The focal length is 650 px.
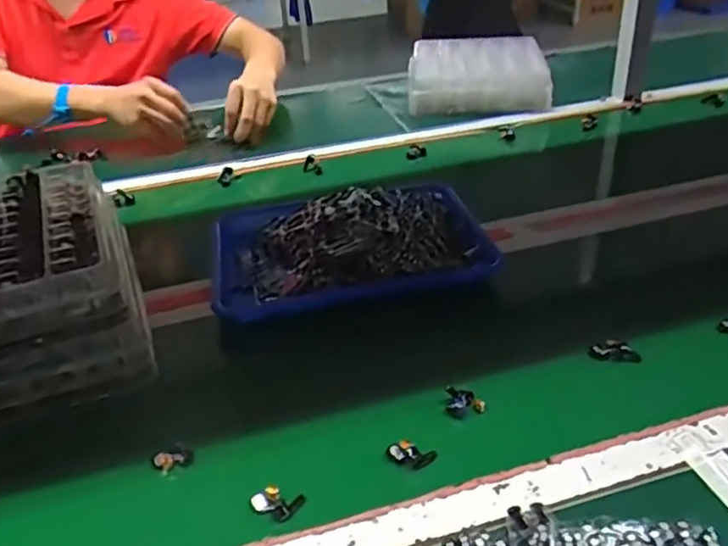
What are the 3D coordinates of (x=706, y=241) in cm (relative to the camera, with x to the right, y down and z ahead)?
(57.6, -5.3, 109.4)

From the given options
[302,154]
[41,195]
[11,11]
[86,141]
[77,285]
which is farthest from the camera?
[86,141]

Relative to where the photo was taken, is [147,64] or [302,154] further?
[147,64]

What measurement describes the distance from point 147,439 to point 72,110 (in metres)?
0.660

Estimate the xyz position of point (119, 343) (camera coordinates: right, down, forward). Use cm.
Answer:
(-23.5, 6.8, 63.0)

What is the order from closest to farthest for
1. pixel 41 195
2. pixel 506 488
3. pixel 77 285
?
pixel 506 488 < pixel 77 285 < pixel 41 195

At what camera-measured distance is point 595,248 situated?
1394 millimetres

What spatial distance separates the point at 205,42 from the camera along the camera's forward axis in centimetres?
136.2

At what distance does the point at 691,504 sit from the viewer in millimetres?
505

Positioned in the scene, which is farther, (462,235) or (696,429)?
(462,235)

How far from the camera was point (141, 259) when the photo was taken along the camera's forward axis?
1.410 m

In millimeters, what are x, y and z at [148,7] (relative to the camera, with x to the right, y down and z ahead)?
(-438, -540, 1335)

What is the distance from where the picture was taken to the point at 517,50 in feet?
4.304

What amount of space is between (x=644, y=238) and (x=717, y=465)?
792 millimetres

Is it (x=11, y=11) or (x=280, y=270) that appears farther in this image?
(x=11, y=11)

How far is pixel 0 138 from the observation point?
54.14 inches

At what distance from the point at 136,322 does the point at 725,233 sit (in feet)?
2.927

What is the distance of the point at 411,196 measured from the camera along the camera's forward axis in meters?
0.846

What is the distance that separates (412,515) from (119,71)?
3.742 ft

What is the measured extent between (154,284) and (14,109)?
446 mm

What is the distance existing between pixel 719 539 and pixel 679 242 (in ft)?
2.594

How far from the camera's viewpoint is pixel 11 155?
1418mm

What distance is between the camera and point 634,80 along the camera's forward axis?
1153 millimetres
